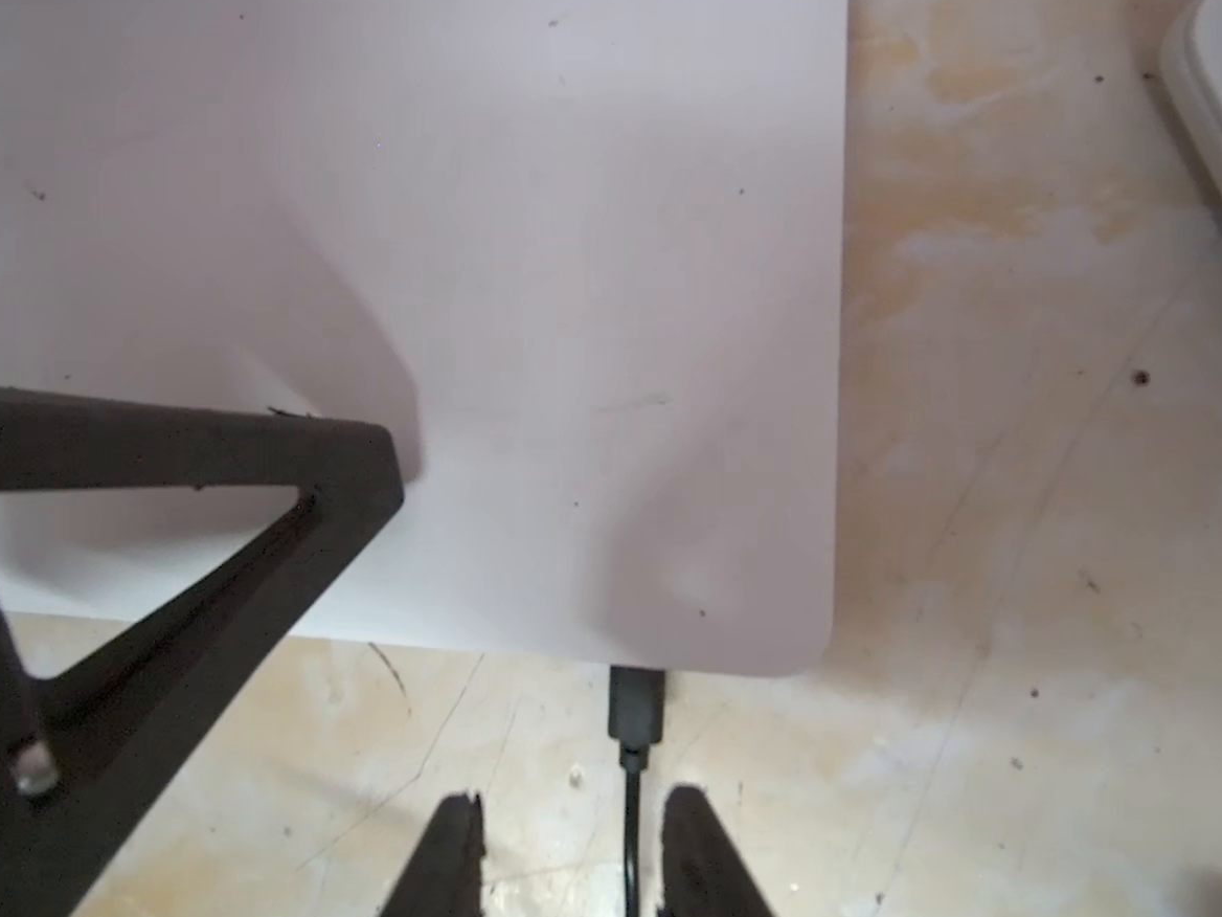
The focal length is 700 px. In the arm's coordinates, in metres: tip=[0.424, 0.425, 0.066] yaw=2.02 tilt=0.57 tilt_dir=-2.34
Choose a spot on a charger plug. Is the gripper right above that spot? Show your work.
Charger plug: at (638, 707)
Spot straight below the gripper: (612, 750)
Error right in the image ≈ 0.005 m
Error up in the image ≈ 0.009 m
Image right, in the arm's axes = (cos(yaw), sin(yaw)) = (cos(2.02), sin(2.02)) = (-0.434, 0.901)
Image up, in the arm's axes = (-sin(yaw), cos(yaw)) = (-0.901, -0.434)
Move = error right × image right + error up × image up = 0.005 × (-0.434, 0.901) + 0.009 × (-0.901, -0.434) = (-0.010, 0.001) m
Goal = tip + move = (0.424, 0.425) + (-0.010, 0.001) = (0.414, 0.426) m
Distance to move = √((-0.010)² + 0.001²) = 0.010 m
Lined up (within 0.02 m)? 0.010 < 0.02, so yes
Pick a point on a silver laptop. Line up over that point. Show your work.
Silver laptop: at (367, 250)
Spot straight below the gripper: (612, 750)
Error right in the image ≈ -0.046 m
Error up in the image ≈ 0.091 m
Image right, in the arm's axes = (cos(yaw), sin(yaw)) = (cos(2.02), sin(2.02)) = (-0.434, 0.901)
Image up, in the arm's axes = (-sin(yaw), cos(yaw)) = (-0.901, -0.434)
Move = error right × image right + error up × image up = -0.046 × (-0.434, 0.901) + 0.091 × (-0.901, -0.434) = (-0.062, -0.081) m
Goal = tip + move = (0.424, 0.425) + (-0.062, -0.081) = (0.362, 0.344) m
Distance to move = √((-0.062)² + (-0.081)²) = 0.102 m
Lined up already (within 0.02 m)? 0.102 ≥ 0.02, so no
